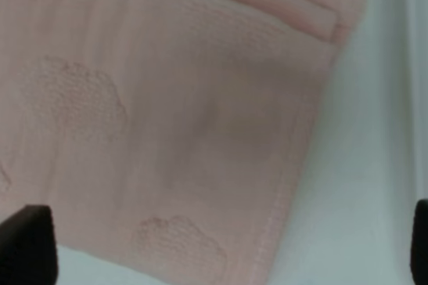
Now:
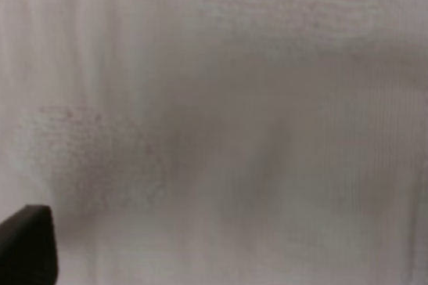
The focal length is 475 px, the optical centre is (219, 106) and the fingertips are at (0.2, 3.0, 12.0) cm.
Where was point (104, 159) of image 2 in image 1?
[83, 103]
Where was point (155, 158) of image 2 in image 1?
[122, 109]
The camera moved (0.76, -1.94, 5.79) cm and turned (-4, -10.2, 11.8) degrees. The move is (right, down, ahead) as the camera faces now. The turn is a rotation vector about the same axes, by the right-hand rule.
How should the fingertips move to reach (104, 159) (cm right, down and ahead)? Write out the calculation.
In image 1: (83, 103)
Lens distortion: small
Corrected for the turn = (83, 103) rotated by (4, 10.2, -11.8) degrees = (169, 89)
Shift in y = 89 - 159 = -70 px
Pixels from centre = 89 - 106 = -17 px
Depth = (focal length * move down - pixels from centre * move ahead) / shift = (475 * (-1.94) - (-17) * 5.79) / (-70) = (-921.5 - (-98.43)) / (-70) = -823.07 / (-70) = 11.8 cm
Right of the camera = (x - centre x) * depth / focal length = (104 - 219) * 11.8 / 475 = -2.9 cm
Down from the camera = (y - centre y) * depth / focal length = (159 - 106) * 11.8 / 475 = 1.3 cm
From the fingertips = (right, down, depth) - fingertips = (-2.9, 1.3, 11.8) - (0.2, 3.0, 12.0) = (-3.1, -1.7, -0.2) cm
Between the fingers? maybe
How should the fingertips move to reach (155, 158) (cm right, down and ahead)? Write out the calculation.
In image 1: (122, 109)
Lens distortion: small
Corrected for the turn = (122, 109) rotated by (4, 10.2, -11.8) degrees = (207, 87)
Shift in y = 87 - 158 = -71 px
Pixels from centre = 87 - 106 = -19 px
Depth = (focal length * move down - pixels from centre * move ahead) / shift = (475 * (-1.94) - (-19) * 5.79) / (-71) = (-921.5 - (-110.01)) / (-71) = -811.49 / (-71) = 11.4 cm
Right of the camera = (x - centre x) * depth / focal length = (155 - 219) * 11.4 / 475 = -1.5 cm
Down from the camera = (y - centre y) * depth / focal length = (158 - 106) * 11.4 / 475 = 1.2 cm
From the fingertips = (right, down, depth) - fingertips = (-1.5, 1.2, 11.4) - (0.2, 3.0, 12.0) = (-1.7, -1.8, -0.6) cm
Between the fingers? no
